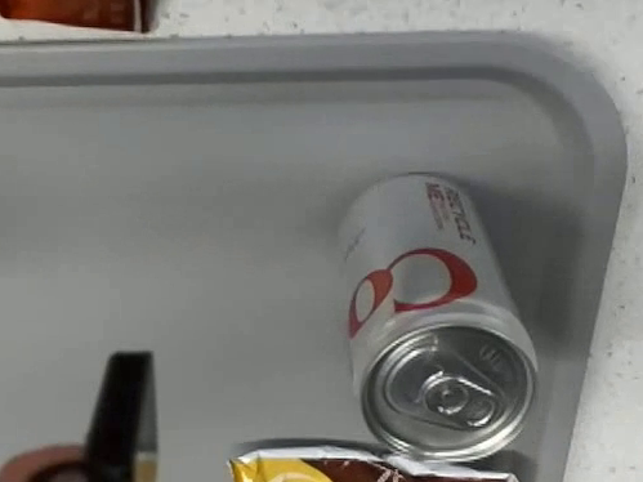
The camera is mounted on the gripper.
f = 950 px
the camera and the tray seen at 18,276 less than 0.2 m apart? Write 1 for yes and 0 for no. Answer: 0
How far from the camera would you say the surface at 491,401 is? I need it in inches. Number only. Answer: 12
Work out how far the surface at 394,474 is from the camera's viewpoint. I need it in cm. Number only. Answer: 43
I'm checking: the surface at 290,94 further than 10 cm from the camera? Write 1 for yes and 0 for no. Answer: 1
